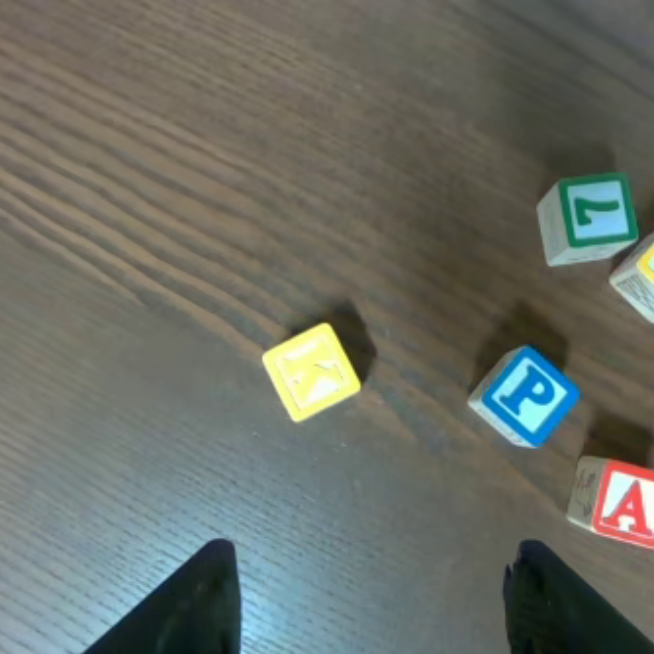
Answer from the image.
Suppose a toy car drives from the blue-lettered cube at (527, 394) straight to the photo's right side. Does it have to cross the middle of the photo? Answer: no
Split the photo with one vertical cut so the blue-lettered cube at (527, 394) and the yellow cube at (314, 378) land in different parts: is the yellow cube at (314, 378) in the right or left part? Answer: left
